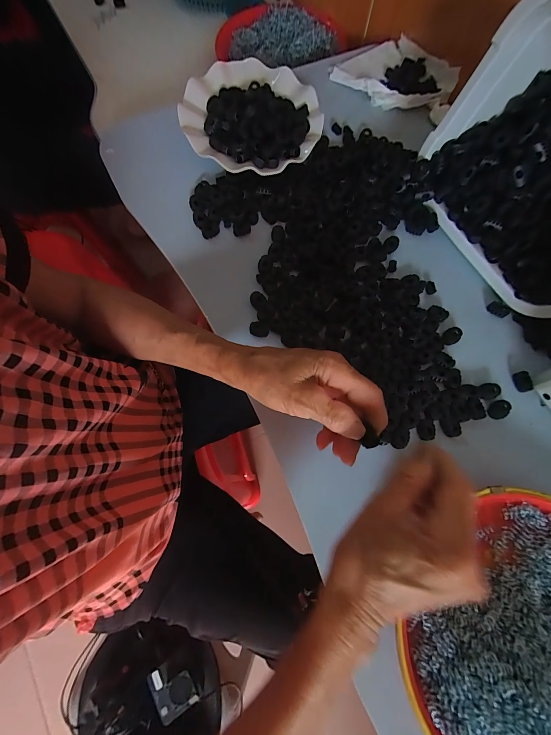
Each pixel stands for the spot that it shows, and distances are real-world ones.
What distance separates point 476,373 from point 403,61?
474 mm

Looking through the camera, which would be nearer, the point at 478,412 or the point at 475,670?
the point at 475,670

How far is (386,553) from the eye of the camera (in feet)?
0.581

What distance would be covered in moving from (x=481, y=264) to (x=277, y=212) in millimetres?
253

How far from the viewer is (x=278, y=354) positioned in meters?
0.238

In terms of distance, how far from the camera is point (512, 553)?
0.881 ft

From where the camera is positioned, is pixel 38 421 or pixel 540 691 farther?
pixel 540 691

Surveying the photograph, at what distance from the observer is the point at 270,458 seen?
98.6 centimetres

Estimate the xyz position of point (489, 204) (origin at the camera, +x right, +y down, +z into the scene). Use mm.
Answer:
(240, -182, 338)

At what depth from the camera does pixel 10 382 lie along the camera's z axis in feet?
0.605

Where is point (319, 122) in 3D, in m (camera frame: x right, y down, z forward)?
(0.058, -0.320, 0.395)

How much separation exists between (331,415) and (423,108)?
0.478m

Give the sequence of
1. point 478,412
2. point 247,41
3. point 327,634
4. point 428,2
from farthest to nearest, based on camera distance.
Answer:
point 247,41 > point 428,2 > point 478,412 > point 327,634

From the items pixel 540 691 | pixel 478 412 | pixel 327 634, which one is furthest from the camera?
pixel 478 412

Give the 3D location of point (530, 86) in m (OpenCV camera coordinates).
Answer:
(0.270, -0.298, 0.320)

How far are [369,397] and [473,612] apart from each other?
19.6 centimetres

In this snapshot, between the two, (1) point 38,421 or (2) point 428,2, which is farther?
(2) point 428,2

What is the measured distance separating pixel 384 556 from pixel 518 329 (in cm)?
31.5

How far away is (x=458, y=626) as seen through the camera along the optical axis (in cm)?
24.4

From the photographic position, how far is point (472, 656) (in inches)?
9.16

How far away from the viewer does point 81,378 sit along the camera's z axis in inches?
9.62

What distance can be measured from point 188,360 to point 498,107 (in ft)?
1.422

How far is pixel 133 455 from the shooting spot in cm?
29.1
